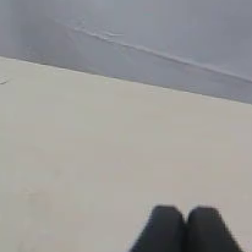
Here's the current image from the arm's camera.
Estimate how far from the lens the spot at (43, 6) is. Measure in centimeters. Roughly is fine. 113 centimeters
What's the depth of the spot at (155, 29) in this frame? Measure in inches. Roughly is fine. 43 inches
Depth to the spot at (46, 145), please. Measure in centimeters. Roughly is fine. 59 centimeters
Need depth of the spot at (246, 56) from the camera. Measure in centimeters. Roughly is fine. 107 centimeters
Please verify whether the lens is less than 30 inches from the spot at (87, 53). No
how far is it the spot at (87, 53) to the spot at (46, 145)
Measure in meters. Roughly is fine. 0.58 meters
